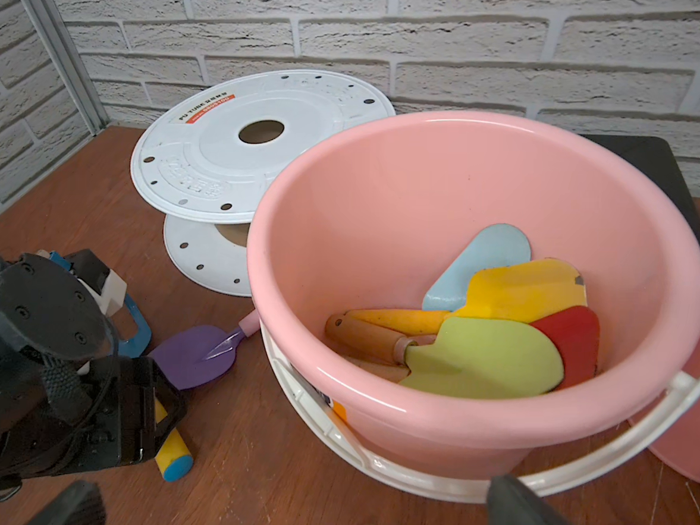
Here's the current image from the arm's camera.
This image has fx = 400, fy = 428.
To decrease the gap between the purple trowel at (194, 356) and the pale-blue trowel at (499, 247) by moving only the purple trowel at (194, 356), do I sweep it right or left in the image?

Right.

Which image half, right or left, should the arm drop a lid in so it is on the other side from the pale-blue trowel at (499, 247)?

Left.

